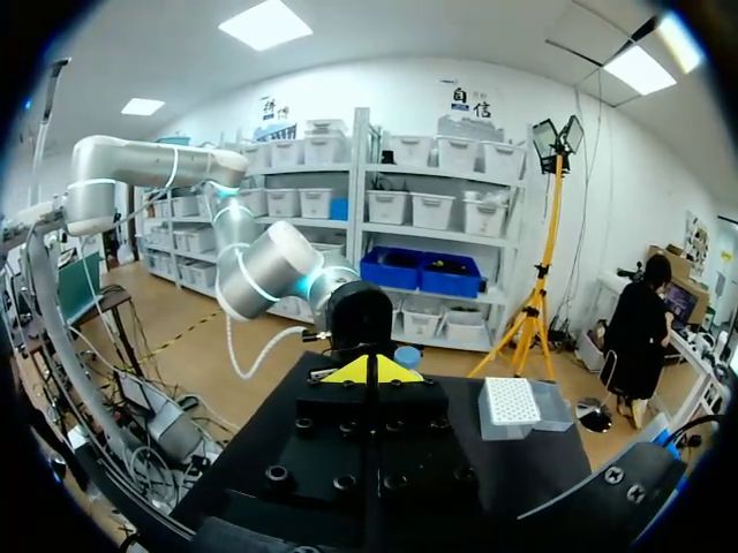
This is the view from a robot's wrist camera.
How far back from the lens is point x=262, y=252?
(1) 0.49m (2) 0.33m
(2) 0.33m
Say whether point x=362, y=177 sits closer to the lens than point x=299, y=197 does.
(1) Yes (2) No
(1) Yes
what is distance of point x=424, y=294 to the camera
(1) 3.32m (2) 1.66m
(2) 1.66m
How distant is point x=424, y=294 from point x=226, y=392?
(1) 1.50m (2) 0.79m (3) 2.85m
(1) 1.50m
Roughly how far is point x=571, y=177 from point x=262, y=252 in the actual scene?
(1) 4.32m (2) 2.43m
(2) 2.43m
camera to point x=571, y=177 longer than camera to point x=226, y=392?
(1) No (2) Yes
(2) Yes
